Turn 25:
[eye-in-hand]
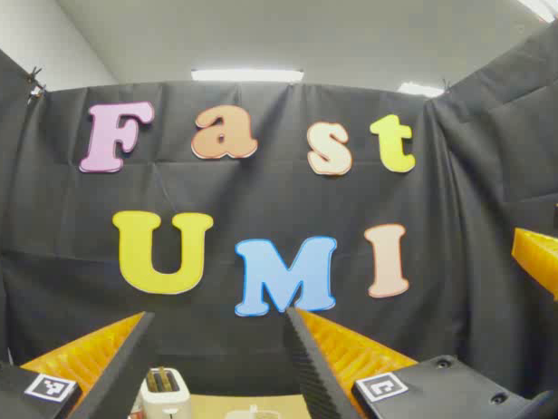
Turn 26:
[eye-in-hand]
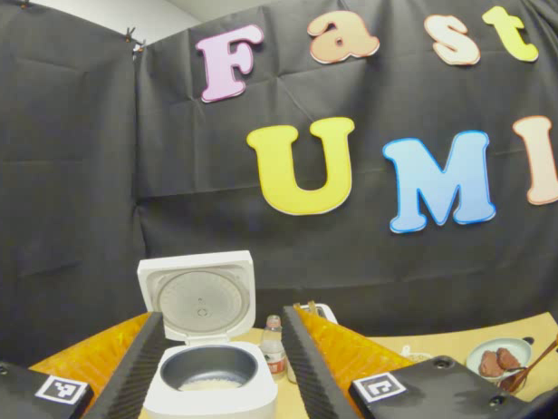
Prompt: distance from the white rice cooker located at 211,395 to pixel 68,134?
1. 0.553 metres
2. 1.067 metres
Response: 2

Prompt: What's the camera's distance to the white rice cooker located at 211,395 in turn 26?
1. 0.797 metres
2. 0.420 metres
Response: 2

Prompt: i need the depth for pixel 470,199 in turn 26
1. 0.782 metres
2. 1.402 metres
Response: 1

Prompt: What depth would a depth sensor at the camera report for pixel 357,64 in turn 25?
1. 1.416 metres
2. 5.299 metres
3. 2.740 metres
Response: 3

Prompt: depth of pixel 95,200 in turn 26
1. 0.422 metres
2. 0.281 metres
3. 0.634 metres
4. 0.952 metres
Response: 4

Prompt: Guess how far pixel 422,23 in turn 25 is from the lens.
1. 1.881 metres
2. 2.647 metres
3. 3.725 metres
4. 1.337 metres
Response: 1

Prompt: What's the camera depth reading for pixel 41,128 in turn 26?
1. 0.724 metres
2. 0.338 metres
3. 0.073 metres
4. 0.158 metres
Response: 1

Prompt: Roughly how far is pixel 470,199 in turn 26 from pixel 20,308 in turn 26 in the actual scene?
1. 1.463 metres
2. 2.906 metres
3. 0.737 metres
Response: 1

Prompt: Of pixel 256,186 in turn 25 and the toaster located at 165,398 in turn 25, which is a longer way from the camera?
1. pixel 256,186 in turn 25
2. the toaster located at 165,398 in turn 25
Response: 1

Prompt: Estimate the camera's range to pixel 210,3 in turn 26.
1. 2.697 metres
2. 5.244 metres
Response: 1

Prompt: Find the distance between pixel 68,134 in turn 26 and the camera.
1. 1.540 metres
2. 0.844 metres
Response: 2

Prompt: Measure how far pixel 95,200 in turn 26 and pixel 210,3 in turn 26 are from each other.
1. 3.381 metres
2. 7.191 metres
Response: 1

